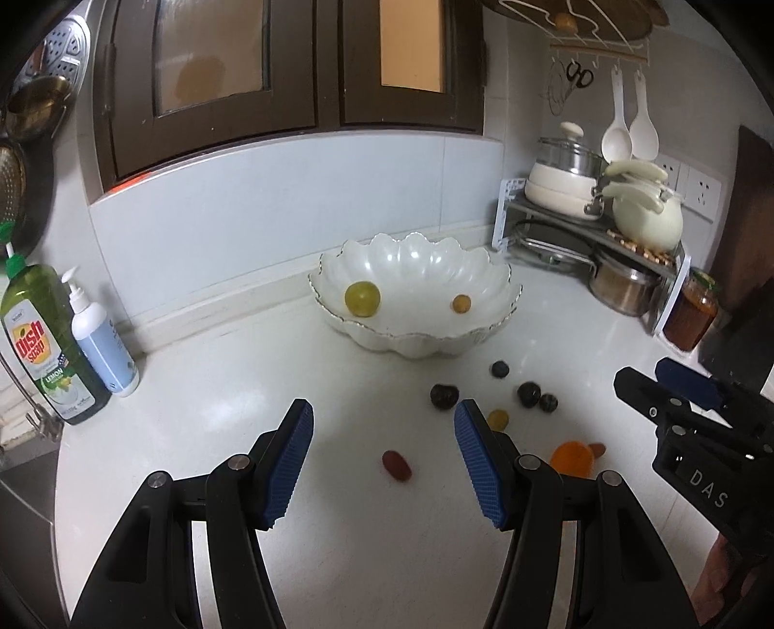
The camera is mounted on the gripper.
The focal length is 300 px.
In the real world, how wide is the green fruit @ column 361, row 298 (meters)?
Roughly 0.048 meters.
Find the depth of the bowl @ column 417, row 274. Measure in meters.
Roughly 0.499 meters.
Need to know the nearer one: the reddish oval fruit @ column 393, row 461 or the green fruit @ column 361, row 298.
The reddish oval fruit.
